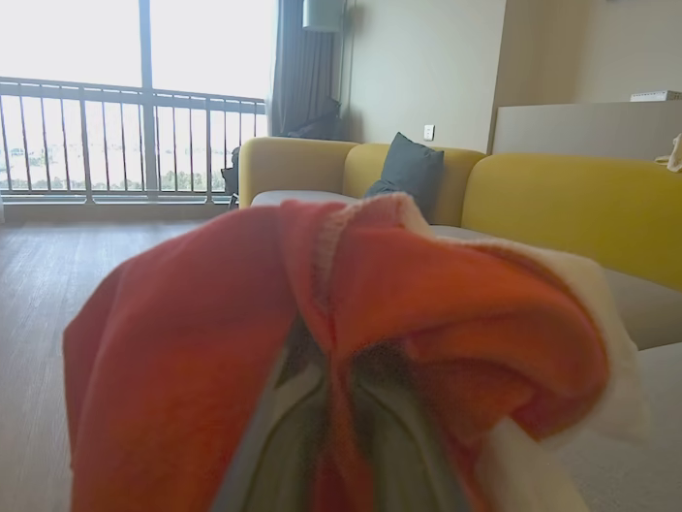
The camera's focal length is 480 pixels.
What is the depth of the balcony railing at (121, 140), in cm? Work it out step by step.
True span ≈ 77.0 cm
Edges: (117, 199), (125, 87)
Span in pixels = √((125 − 117)² + (199 − 87)²) = 112 px
Depth = focal length × true span / span in pixels = 480 × 77.0 / 112 = 330.0 cm
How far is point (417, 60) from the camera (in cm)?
275.6
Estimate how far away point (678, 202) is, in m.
1.27
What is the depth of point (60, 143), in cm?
311.4
